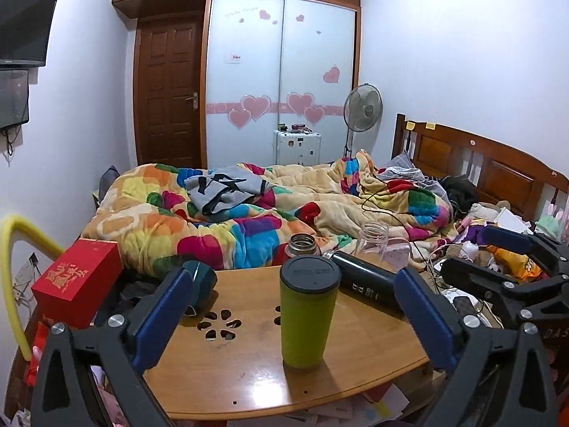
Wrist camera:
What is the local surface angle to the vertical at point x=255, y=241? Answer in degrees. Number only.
56
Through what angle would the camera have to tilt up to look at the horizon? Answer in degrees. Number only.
26
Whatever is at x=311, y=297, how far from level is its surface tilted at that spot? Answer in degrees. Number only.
88
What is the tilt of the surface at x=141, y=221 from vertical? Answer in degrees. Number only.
84
